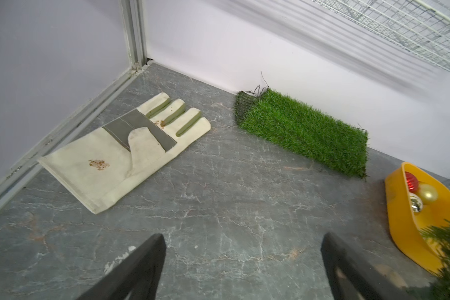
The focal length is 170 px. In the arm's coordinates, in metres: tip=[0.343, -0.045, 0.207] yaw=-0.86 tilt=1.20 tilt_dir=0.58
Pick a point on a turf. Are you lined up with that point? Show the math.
Turf: at (273, 117)
Spot straight below the gripper: (194, 278)
Offset right in the picture ≈ 0.128 m
Offset up in the picture ≈ 0.295 m
Picture right, in the arm's axes = (cos(yaw), sin(yaw)) = (cos(-0.86), sin(-0.86)) = (0.652, -0.758)
Picture up, in the arm's axes = (-sin(yaw), cos(yaw)) = (0.758, 0.652)
Move = offset right × picture right + offset up × picture up = 0.128 × (0.652, -0.758) + 0.295 × (0.758, 0.652) = (0.307, 0.095) m
Target = tip + move = (0.343, -0.045) + (0.307, 0.095) = (0.650, 0.050) m
Distance to move = √(0.307² + 0.095²) = 0.321 m
Lined up (within 0.02 m)? 0.321 ≥ 0.02, so no
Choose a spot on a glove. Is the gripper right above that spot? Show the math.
Glove: at (101, 165)
Spot straight below the gripper: (194, 278)
Offset right in the picture ≈ -0.174 m
Offset up in the picture ≈ 0.135 m
Picture right, in the arm's axes = (cos(yaw), sin(yaw)) = (cos(-0.86), sin(-0.86)) = (0.652, -0.758)
Picture up, in the arm's axes = (-sin(yaw), cos(yaw)) = (0.758, 0.652)
Move = offset right × picture right + offset up × picture up = -0.174 × (0.652, -0.758) + 0.135 × (0.758, 0.652) = (-0.011, 0.220) m
Target = tip + move = (0.343, -0.045) + (-0.011, 0.220) = (0.332, 0.175) m
Distance to move = √((-0.011)² + 0.220²) = 0.220 m
Lined up (within 0.02 m)? 0.220 ≥ 0.02, so no
